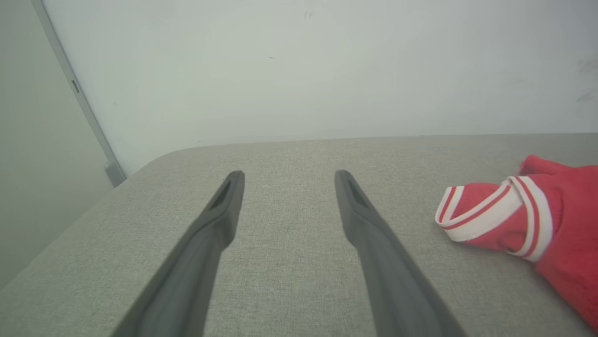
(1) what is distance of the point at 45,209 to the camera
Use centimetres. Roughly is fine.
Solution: Maybe 58 centimetres.
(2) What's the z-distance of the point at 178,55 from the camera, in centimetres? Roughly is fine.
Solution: 62 centimetres, roughly.
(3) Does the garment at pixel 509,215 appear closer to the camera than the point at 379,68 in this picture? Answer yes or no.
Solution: Yes.
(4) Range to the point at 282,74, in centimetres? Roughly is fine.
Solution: Its depth is about 62 centimetres.
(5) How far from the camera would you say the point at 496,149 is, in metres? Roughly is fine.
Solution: Close to 0.38 metres.
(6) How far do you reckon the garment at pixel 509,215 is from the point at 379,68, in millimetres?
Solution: About 496 millimetres apart.
